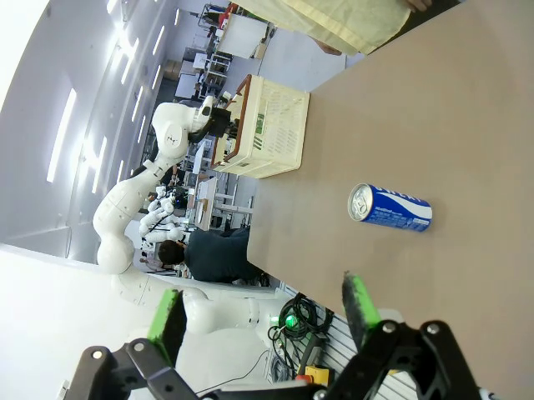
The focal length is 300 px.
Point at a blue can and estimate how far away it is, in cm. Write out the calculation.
Pixel: (390, 207)
Edge pixels: (387, 226), (393, 191)
Span in pixels = √((393 - 387)² + (226 - 191)²) = 36 px
Real span ≈ 5.0 cm
Distance from the camera = focal length · real span / span in pixels = 300 · 5.0 / 36 = 41.7 cm
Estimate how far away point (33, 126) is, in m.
2.019
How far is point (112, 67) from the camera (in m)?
3.499
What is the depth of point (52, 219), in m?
2.725
